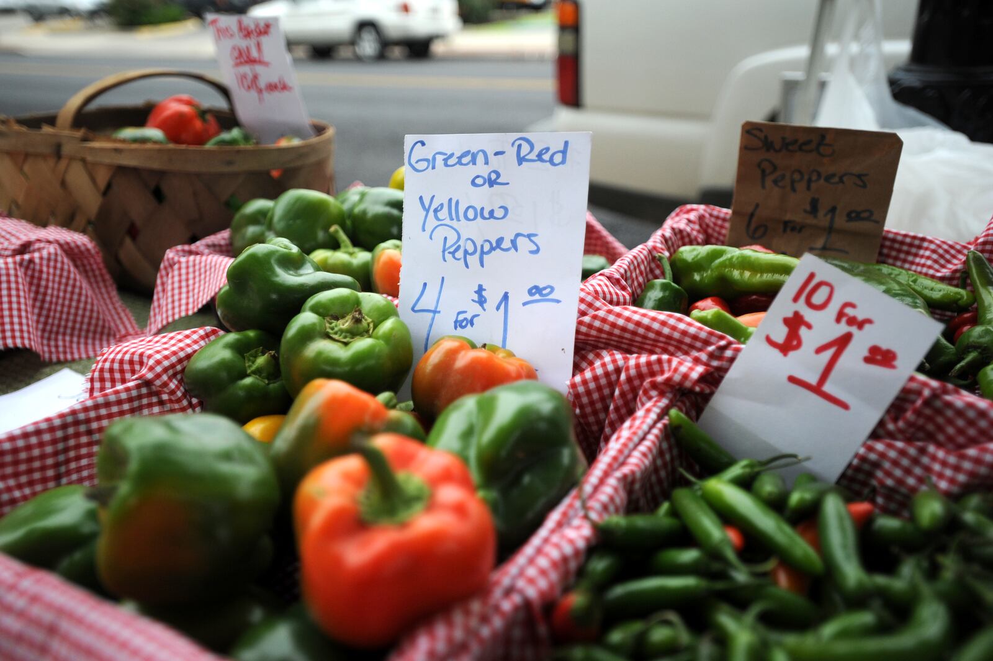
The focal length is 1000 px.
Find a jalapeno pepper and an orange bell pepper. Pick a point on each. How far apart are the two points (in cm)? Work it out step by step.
Jalapeno pepper: at (762, 524), depth ~ 49.5 cm
Orange bell pepper: at (390, 539), depth ~ 42.1 cm
Difference in the image plane ~ 17.7 cm
Depth difference = 49.5 - 42.1 = 7.4 cm
Distance = sqrt(difference in the image plane**2 + depth difference**2) = sqrt(17.7**2 + 7.4**2) = 19.2 cm
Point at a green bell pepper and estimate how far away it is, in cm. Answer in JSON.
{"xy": [183, 508], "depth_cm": 44.4}
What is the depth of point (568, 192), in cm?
62.9
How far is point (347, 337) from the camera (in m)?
0.61
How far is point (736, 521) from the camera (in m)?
0.51
